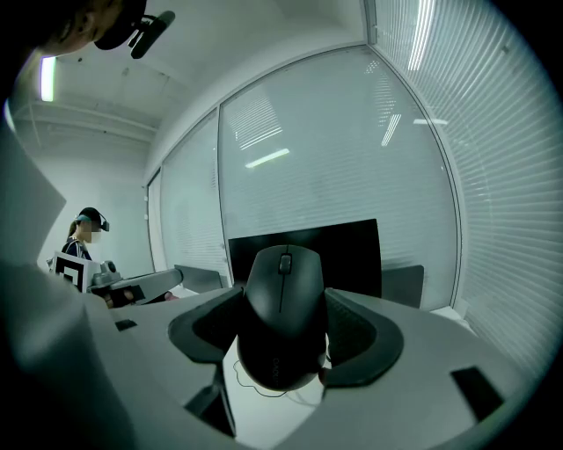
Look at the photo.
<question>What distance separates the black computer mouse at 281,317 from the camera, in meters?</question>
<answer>It's roughly 0.085 m from the lens.</answer>
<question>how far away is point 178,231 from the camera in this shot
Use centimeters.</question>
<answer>112.7 cm, roughly.</answer>
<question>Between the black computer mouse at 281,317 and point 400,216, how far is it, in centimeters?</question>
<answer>Straight line: 61.2 cm.</answer>
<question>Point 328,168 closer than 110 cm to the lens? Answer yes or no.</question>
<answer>yes</answer>
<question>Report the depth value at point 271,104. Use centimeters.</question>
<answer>69.0 cm or so.</answer>
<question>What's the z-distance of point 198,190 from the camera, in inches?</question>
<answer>About 38.2 in from the camera.</answer>
